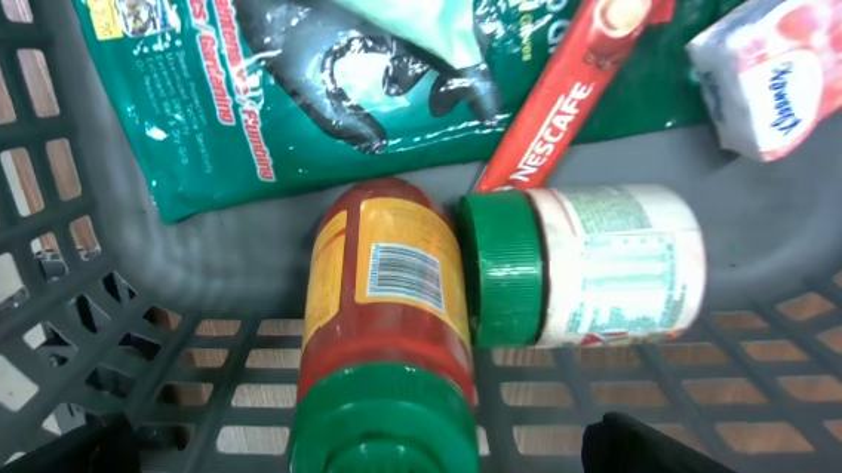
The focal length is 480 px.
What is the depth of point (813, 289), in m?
0.228
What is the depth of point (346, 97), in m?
0.198
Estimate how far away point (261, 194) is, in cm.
22.2
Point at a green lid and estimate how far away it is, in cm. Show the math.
Location: (501, 242)
Opposite edges: (497, 193), (511, 344)
Apparent size = √((511 - 497)² + (344 - 193)²) = 152 px
Physical size ≈ 6.2 cm
Distance = focal length · physical size / apparent size = 480 · 6.2 / 152 = 19.6 cm
